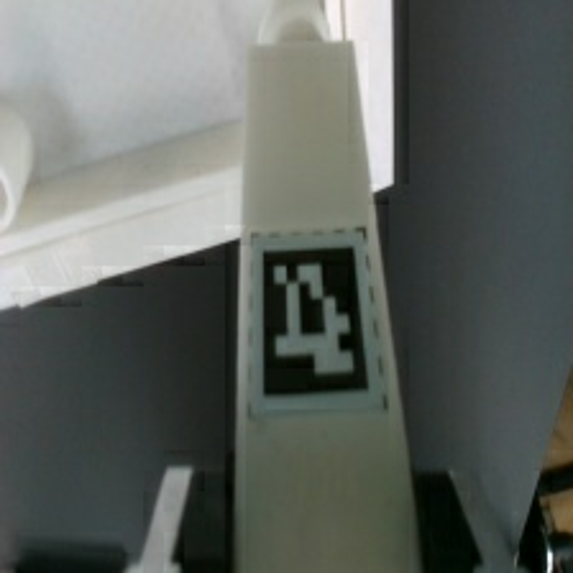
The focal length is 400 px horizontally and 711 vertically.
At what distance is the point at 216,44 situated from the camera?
209 mm

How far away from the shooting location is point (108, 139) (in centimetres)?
22.8

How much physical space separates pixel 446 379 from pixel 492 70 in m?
0.16

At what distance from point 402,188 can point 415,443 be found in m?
0.17

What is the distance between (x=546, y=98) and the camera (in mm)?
235

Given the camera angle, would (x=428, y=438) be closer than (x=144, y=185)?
No

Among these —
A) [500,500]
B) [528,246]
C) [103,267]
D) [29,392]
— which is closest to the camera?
[103,267]

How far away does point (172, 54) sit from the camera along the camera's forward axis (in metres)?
0.21

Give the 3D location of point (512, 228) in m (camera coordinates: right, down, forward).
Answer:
(0.150, -0.020, 0.274)

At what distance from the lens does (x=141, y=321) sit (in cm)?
29.3

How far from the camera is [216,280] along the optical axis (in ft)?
0.92

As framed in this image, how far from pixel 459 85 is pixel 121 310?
0.23 m

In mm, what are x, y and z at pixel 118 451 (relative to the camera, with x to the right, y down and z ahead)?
(-152, 84, 359)

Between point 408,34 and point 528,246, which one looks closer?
point 408,34

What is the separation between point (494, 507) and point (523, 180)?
25.5cm

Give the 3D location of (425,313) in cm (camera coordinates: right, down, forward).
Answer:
(10.2, 1.3, 30.4)

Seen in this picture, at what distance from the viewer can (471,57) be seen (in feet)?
0.73

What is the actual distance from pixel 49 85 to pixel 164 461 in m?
0.22

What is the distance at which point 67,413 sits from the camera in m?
0.33

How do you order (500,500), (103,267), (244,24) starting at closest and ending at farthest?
(244,24) → (103,267) → (500,500)

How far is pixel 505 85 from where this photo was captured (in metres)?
0.23

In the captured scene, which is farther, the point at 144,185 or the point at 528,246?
the point at 528,246

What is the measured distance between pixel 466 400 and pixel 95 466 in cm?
33.1
